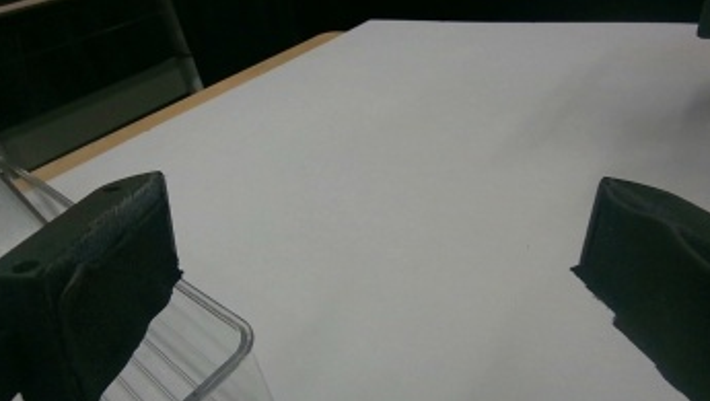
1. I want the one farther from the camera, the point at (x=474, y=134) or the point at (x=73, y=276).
My answer is the point at (x=474, y=134).
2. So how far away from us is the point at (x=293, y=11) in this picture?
About 153 centimeters.
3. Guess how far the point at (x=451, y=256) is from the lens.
That's 25 centimeters.
